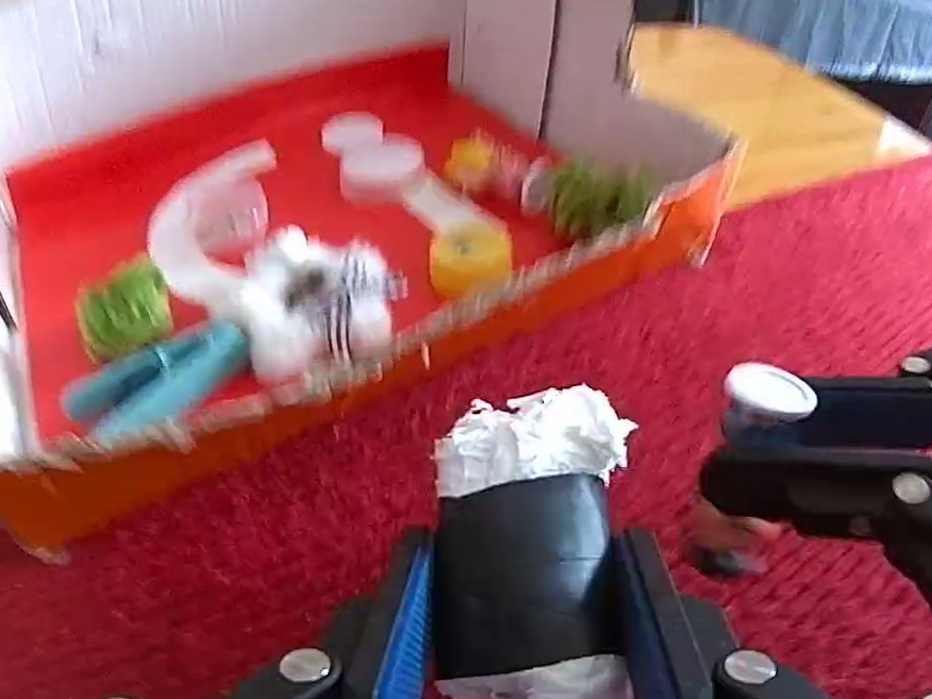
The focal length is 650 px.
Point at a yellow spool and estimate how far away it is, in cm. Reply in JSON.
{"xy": [468, 259], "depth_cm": 22.3}
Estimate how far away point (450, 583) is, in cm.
11.0
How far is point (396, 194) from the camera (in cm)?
27.4
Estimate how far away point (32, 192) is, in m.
0.241
